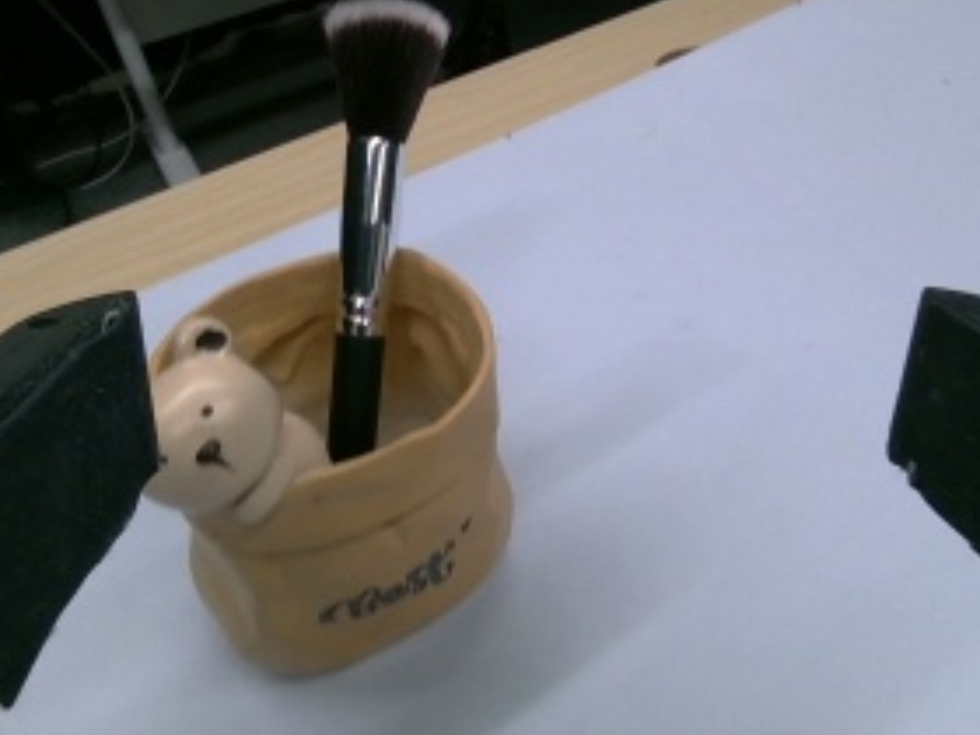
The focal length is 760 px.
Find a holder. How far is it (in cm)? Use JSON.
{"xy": [327, 568], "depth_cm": 15.8}
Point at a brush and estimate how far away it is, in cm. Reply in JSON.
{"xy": [383, 29], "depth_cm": 17.1}
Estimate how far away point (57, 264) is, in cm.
34.4
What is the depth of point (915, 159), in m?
0.322
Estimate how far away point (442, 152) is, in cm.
38.0
